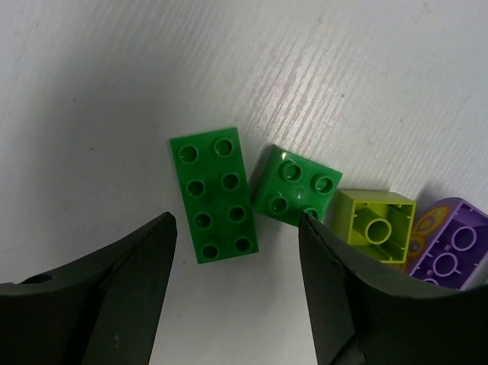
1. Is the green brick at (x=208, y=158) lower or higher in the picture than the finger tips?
Higher
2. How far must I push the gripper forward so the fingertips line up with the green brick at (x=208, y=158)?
2.4 centimeters
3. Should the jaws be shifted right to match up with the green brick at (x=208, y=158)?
Nope
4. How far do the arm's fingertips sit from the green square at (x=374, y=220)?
6.6 centimeters
